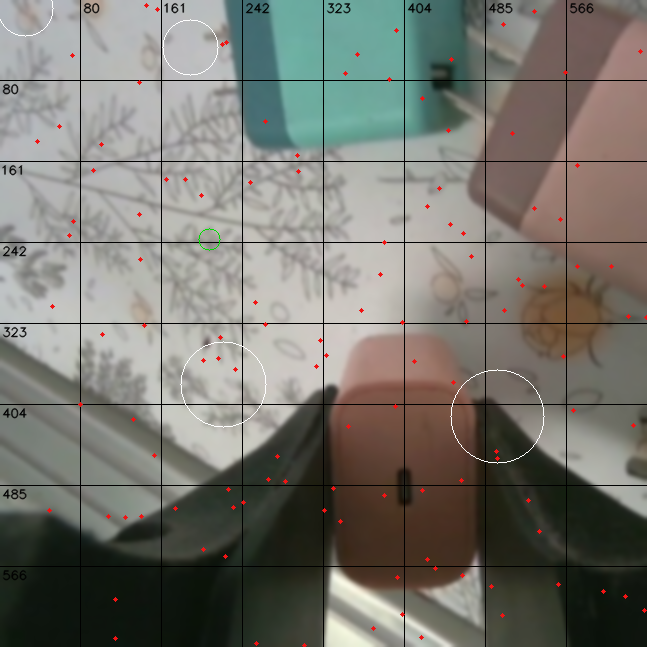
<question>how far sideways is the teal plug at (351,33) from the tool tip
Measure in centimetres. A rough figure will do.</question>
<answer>left: 1 cm</answer>
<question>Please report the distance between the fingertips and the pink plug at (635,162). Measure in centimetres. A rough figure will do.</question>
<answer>7 cm</answer>
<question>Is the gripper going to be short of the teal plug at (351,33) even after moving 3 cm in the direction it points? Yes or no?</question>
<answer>yes</answer>
